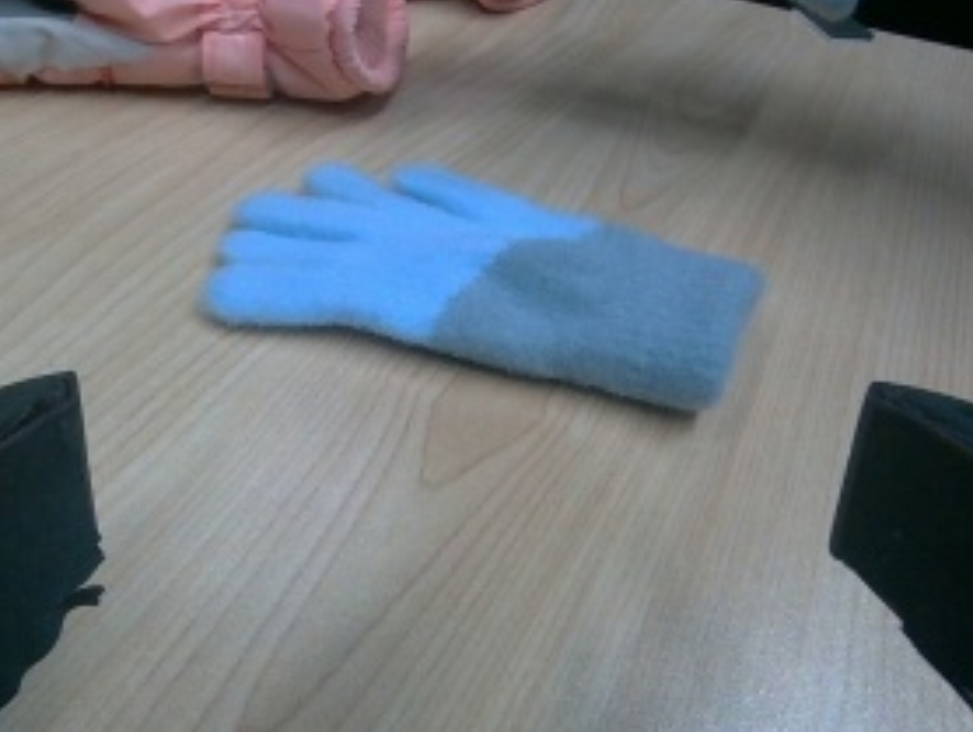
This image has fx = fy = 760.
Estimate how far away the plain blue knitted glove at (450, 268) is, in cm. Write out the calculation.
Real size ≈ 13.1 cm
Opposite edges: (235, 228), (744, 323)
Size in pixels = √((744 - 235)² + (323 - 228)²) = 518 px
Depth = focal length · real size / size in pixels = 760 · 13.1 / 518 = 19.2 cm
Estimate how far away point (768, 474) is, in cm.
16.3
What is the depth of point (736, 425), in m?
0.172
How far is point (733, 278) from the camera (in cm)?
18.7
